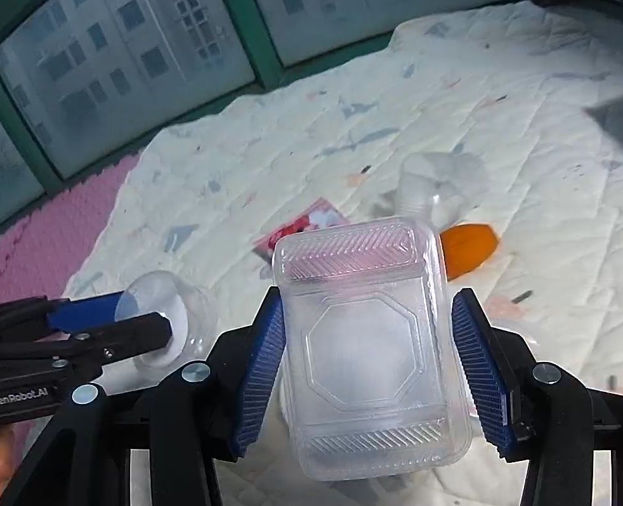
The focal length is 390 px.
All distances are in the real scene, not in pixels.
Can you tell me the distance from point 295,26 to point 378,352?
68.9 cm

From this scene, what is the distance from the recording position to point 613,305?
0.188 metres

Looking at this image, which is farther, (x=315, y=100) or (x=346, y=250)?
(x=315, y=100)

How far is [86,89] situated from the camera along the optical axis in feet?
2.236

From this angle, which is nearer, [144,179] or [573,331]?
[573,331]

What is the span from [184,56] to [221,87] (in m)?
0.100

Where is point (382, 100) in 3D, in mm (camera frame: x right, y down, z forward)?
(92, -202, 486)

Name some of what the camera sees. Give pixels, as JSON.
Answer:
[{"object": "clear rectangular plastic box", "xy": [367, 345]}, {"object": "clear tub", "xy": [432, 185]}]

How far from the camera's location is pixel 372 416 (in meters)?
0.121

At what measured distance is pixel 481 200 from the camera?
0.297 m

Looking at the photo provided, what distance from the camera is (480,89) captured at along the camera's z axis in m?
0.417

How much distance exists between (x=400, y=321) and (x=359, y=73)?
0.553 m

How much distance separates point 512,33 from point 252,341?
24.53 inches

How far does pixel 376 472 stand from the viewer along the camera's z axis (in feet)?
0.383

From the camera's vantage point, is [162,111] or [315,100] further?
[162,111]

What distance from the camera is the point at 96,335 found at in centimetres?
15.9

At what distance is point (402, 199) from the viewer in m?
0.265

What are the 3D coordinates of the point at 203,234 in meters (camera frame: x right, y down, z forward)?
(-0.122, -0.018, 0.427)
